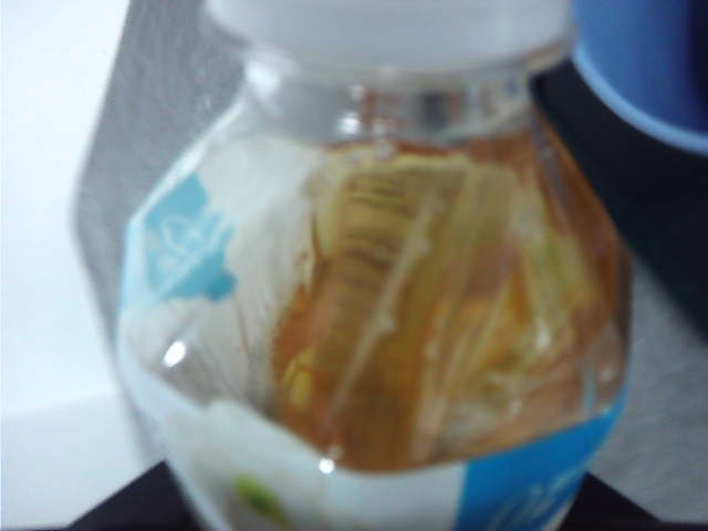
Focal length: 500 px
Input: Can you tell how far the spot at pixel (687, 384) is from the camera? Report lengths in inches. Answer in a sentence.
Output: The distance between the camera and the spot at pixel (687, 384) comes out to 8 inches.
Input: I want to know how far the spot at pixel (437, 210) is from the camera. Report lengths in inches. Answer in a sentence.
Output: The depth of the spot at pixel (437, 210) is 8 inches.
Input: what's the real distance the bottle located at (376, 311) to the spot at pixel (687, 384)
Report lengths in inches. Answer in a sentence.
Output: The vector from the bottle located at (376, 311) to the spot at pixel (687, 384) has a length of 6 inches.
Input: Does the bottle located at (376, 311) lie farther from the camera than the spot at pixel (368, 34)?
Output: no
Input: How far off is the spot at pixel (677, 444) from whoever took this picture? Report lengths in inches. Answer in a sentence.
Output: The estimated depth of the spot at pixel (677, 444) from the camera is 8 inches.
